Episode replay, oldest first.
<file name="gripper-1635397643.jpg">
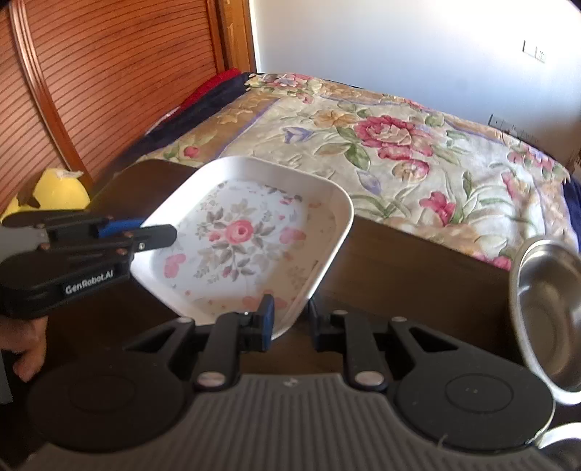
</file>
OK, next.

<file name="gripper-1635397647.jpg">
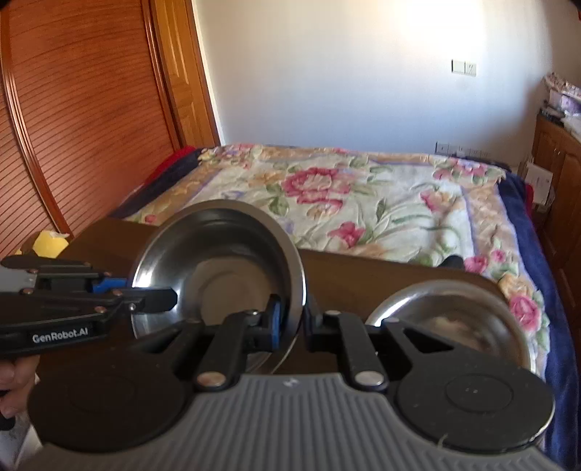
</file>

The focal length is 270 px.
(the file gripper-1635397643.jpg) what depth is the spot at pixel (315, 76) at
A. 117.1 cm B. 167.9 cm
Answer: B.
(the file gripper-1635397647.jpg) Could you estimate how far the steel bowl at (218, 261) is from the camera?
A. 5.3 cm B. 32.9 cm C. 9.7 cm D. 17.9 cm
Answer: D.
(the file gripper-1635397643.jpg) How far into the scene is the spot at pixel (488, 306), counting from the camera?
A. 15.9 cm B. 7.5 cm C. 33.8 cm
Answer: A.
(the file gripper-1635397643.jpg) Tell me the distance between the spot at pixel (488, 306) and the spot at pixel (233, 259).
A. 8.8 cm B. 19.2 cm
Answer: B.
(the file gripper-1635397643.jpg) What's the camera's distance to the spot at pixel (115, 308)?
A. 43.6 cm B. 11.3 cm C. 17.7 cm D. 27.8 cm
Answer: C.
